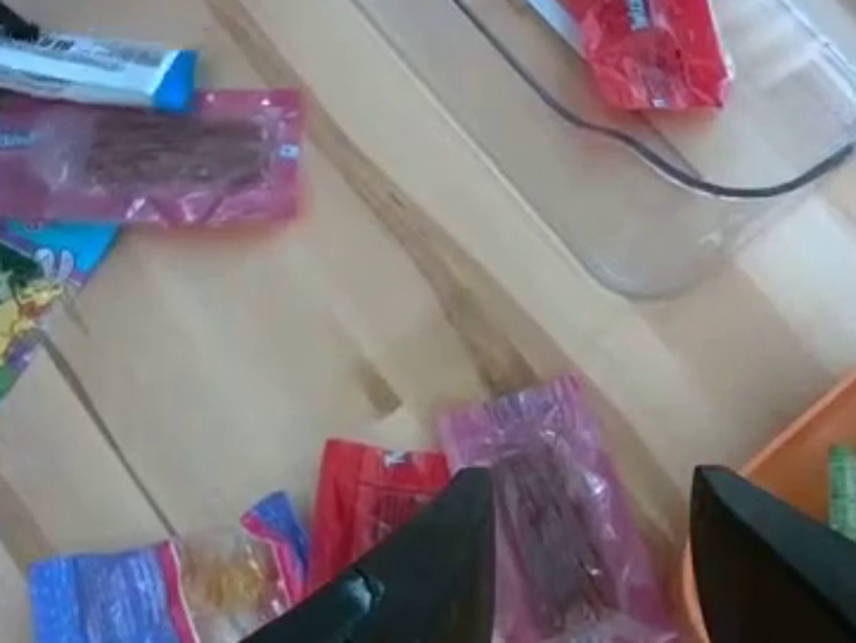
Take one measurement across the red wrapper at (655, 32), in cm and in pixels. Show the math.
Physical span ≈ 5.3 cm
Opposite edges: (582, 32), (714, 32)
Span in pixels = 714 - 582 = 132 px
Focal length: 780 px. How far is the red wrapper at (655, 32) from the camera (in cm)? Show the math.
Depth = focal length * physical span / span in pixels = 780 * 5.3 / 132 = 31.3 cm
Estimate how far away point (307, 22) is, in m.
0.307
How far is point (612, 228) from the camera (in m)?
0.294
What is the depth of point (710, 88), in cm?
30.1
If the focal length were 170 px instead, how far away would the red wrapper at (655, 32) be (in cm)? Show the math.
Depth = focal length * physical span / span in pixels = 170 * 5.3 / 132 = 6.8 cm
